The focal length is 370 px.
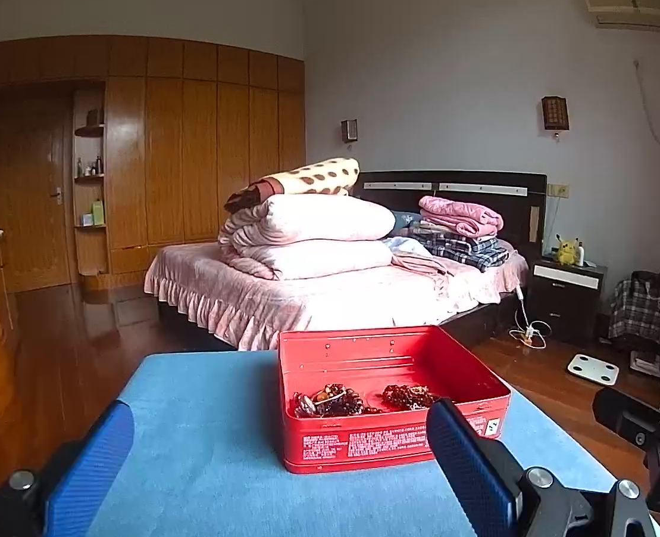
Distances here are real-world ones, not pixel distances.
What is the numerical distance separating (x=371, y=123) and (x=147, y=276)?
248.6 centimetres

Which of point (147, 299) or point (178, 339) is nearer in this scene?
point (178, 339)

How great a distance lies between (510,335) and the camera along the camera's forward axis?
2068 mm

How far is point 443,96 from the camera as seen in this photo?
277.9cm

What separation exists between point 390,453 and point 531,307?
215.2 centimetres

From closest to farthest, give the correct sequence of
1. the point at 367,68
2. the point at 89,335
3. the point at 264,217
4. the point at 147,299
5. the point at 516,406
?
the point at 516,406
the point at 264,217
the point at 89,335
the point at 147,299
the point at 367,68

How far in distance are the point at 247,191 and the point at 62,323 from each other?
1899 millimetres

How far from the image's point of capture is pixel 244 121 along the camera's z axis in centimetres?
362.1

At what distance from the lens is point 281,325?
1157 millimetres

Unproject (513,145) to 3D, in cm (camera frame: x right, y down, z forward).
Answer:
(139.8, -92.9, 240.1)

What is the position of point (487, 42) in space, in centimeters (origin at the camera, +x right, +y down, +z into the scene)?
(133.4, -182.5, 235.3)

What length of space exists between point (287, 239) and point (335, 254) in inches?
8.78

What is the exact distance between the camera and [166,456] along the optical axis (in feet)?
1.049

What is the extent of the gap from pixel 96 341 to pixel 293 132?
123.04 inches

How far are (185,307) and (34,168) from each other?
2.666 metres

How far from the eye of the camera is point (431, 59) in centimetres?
277.4

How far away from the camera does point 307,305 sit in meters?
1.130

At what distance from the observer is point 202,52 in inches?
124.46

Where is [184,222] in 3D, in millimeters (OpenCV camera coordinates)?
(-1415, -473, 3370)

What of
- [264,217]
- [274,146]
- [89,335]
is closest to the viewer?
[264,217]

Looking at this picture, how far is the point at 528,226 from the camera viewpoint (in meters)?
2.355

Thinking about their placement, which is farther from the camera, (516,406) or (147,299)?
(147,299)

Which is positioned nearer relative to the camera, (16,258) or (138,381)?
(138,381)
